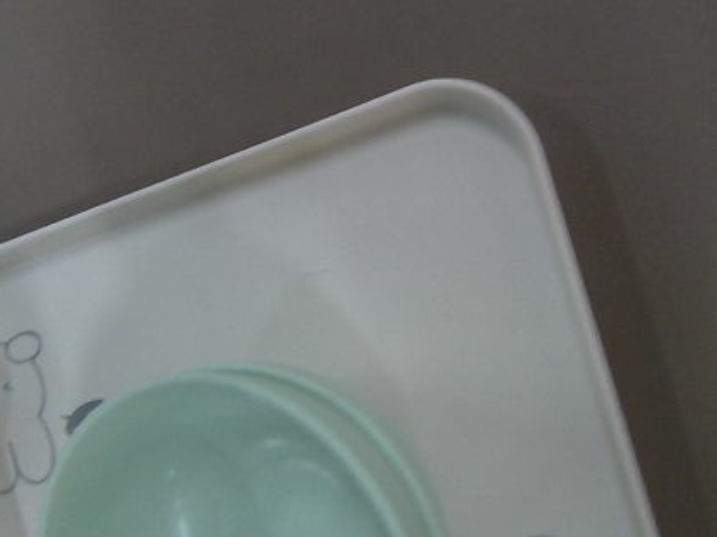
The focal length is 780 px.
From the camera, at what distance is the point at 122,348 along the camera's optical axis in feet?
1.028

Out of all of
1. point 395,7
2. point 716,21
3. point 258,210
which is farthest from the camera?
point 258,210

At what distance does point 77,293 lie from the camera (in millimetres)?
318

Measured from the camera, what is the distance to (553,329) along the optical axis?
0.849ft

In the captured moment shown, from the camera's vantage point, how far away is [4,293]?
0.330m

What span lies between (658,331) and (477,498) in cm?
8.4

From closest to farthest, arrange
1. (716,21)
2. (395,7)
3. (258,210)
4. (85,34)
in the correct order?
(716,21)
(395,7)
(258,210)
(85,34)

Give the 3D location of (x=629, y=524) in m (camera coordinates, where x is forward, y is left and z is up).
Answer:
(0.256, -0.088, -0.083)

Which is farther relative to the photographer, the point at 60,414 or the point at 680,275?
the point at 60,414

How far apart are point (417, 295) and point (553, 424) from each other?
0.204ft

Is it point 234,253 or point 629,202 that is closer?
point 629,202

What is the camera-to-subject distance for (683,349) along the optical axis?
24.8 centimetres

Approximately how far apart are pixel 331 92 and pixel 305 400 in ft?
0.362

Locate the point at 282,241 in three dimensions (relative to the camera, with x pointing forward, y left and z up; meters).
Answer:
(0.288, 0.028, 0.010)

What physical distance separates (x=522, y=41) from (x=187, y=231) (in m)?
0.141

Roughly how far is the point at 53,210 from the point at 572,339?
8.26 inches

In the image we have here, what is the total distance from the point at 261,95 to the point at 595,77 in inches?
4.67

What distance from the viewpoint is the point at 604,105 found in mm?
250

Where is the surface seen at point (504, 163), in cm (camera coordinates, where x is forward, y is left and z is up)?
(26.0, -4.9, 3.5)

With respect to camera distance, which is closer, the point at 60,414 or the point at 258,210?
the point at 258,210

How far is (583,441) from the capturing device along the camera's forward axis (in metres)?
0.258

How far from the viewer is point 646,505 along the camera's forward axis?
251 mm

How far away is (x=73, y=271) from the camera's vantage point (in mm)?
318
